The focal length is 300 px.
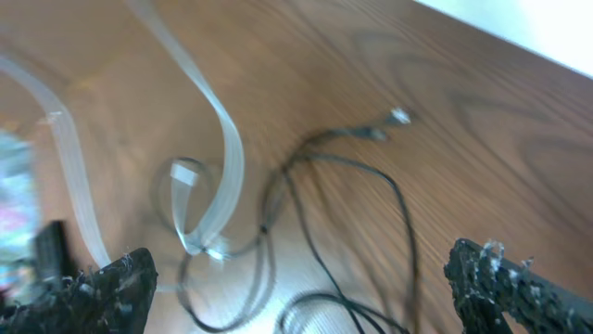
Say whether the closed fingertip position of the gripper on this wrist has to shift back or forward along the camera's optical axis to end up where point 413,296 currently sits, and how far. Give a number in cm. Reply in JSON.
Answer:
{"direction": "forward", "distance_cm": 22.5}

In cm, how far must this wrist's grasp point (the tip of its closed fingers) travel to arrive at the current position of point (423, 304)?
28.2

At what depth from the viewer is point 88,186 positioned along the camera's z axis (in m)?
0.611

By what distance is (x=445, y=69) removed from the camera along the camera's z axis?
0.408m

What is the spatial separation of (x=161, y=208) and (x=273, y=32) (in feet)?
1.246

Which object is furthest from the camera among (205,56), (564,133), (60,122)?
(60,122)

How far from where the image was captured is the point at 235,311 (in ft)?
1.280

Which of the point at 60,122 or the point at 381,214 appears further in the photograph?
the point at 60,122

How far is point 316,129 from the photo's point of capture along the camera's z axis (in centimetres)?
45.0

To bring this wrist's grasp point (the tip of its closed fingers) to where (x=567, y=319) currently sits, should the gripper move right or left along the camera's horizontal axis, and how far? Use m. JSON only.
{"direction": "right", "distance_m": 0.052}

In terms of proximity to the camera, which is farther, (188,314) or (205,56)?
(205,56)

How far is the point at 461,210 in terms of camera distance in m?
0.334

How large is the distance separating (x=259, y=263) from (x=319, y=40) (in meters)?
0.376

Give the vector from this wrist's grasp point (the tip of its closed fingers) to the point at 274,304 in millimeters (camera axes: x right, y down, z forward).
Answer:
(-23, 139, 279)

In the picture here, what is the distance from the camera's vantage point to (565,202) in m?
0.301

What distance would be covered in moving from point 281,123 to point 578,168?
14.36 inches

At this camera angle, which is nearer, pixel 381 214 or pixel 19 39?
pixel 381 214

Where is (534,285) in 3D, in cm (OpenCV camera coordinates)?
(5.4, 2.7, 6.7)

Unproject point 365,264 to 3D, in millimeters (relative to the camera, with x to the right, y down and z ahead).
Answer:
(84, 116, 351)

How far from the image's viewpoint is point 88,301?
0.218ft

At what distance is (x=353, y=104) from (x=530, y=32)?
0.225 meters

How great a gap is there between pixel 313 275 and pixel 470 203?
0.653 ft

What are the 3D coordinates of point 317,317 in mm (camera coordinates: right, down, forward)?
(28, 177, 349)

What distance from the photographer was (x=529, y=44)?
36.9 centimetres

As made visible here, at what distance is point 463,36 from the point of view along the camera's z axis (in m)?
0.415

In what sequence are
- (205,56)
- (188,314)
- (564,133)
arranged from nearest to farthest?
(564,133) < (188,314) < (205,56)

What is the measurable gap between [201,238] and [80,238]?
28.4cm
